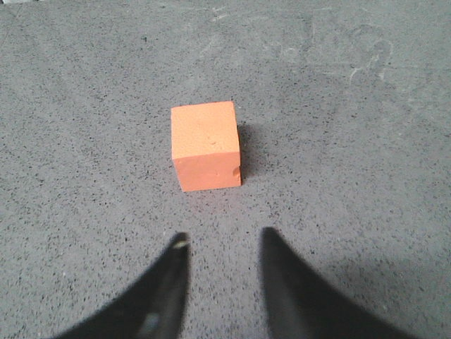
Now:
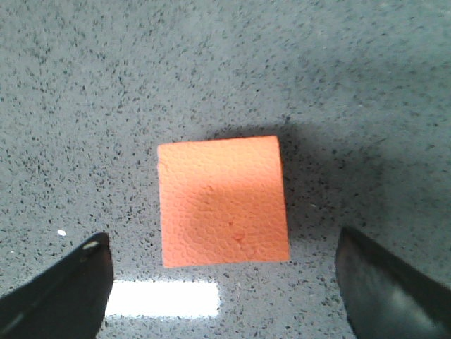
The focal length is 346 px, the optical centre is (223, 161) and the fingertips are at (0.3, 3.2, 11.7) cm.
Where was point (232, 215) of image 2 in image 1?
[209, 134]
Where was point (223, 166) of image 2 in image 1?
[205, 114]
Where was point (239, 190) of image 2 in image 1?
[213, 123]
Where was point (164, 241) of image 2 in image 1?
[173, 146]
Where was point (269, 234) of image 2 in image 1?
[228, 140]
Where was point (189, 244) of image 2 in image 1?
[186, 147]
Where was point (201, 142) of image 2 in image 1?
[194, 105]
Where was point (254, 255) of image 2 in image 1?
[220, 149]
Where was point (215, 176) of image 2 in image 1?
[201, 118]
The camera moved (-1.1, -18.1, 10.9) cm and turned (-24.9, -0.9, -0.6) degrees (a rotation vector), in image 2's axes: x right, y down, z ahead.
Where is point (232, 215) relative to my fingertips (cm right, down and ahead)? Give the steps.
Same point in image 1: (209, 134)
Lens distortion: small
With the camera's turn undone = (209, 134) rotated by (24.9, 0.9, 0.6) degrees = (214, -34)
Parallax in y = -34 - 215 = -249 px
Pixels from centre = -34 - 161 = -195 px
Depth = (focal length * move down - pixels from centre * move ahead) / parallax = (346 * (-18.1) - (-195) * 10.9) / (-249) = (-6262.6 - (-2125.5)) / (-249) = -4137.1 / (-249) = 16.6 cm
Right of the camera = (x - centre x) * depth / focal length = (232 - 223) * 16.6 / 346 = 0.4 cm
Down from the camera = (y - centre y) * depth / focal length = (215 - 161) * 16.6 / 346 = 2.6 cm
From the fingertips = (right, down, depth) - fingertips = (0.4, 2.6, 16.6) - (0.3, 3.2, 11.7) = (0.1, -0.6, 4.9) cm
Would closing now pinch that exact spot? no
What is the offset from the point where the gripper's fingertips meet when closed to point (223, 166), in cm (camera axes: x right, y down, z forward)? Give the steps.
Same point in image 1: (205, 114)
Lens distortion: small
With the camera's turn undone = (205, 114) rotated by (24.9, 0.9, 0.6) degrees = (209, -61)
Parallax in y = -61 - 166 = -227 px
Pixels from centre = -61 - 161 = -222 px
Depth = (focal length * move down - pixels from centre * move ahead) / parallax = (346 * (-18.1) - (-222) * 10.9) / (-227) = (-6262.6 - (-2419.8)) / (-227) = -3842.8 / (-227) = 16.9 cm
Right of the camera = (x - centre x) * depth / focal length = (223 - 223) * 16.9 / 346 = 0.0 cm
Down from the camera = (y - centre y) * depth / focal length = (166 - 161) * 16.9 / 346 = 0.2 cm
From the fingertips = (right, down, depth) - fingertips = (0.0, 0.2, 16.9) - (0.3, 3.2, 11.7) = (-0.3, -3.0, 5.2) cm
Would closing now pinch that exact spot? no
